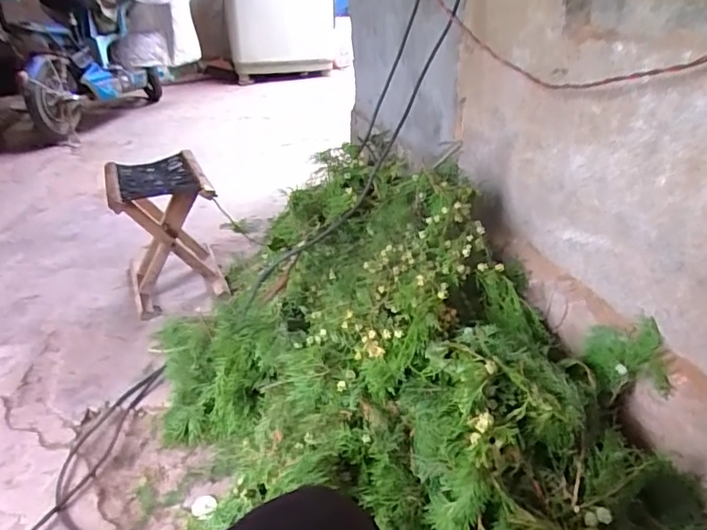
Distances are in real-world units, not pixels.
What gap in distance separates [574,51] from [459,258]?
0.404 m

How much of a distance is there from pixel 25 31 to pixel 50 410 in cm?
184.6

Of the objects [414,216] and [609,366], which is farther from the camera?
[414,216]

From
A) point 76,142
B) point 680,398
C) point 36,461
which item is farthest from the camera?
point 76,142

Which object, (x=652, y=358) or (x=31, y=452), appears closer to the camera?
(x=652, y=358)

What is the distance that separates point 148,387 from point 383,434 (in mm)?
603

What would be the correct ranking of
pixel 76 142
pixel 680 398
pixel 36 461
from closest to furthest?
pixel 680 398
pixel 36 461
pixel 76 142

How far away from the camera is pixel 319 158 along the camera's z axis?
1.266 metres

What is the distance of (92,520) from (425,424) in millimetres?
580

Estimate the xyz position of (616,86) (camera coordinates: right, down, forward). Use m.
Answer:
(0.404, -0.275, 0.812)

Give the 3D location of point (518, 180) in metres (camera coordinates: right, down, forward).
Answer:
(0.356, -0.182, 1.139)

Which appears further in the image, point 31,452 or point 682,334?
point 31,452

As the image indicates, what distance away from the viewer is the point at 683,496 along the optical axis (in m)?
0.763

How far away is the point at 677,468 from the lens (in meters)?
0.765

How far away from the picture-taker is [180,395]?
110.3 cm

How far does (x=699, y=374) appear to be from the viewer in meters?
0.741

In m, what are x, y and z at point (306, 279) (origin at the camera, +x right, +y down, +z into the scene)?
(-0.092, 0.028, 1.035)

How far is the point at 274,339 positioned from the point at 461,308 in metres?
0.372

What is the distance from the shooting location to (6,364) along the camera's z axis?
126.0cm

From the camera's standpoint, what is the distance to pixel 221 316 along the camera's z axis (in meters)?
1.246

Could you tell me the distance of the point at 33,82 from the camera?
220.0cm

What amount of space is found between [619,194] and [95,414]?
108.0 cm

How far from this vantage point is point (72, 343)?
1371 mm
